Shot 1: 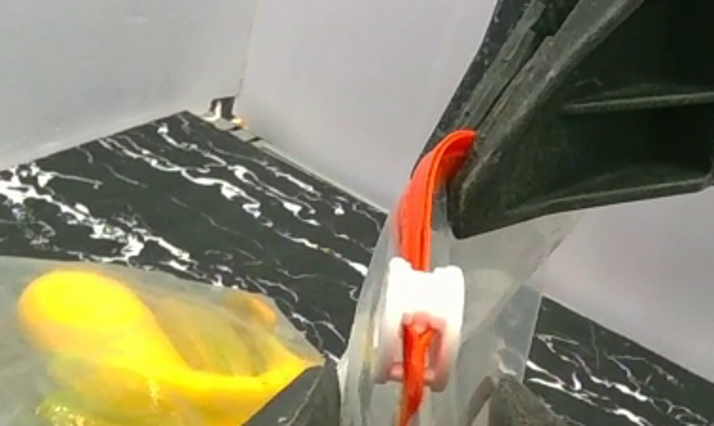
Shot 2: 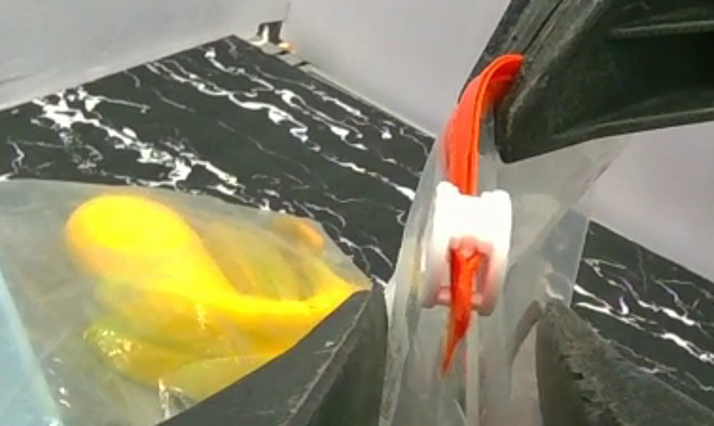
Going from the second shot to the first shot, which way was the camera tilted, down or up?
up
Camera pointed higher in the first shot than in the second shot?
yes
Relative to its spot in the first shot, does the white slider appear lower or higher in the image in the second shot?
higher
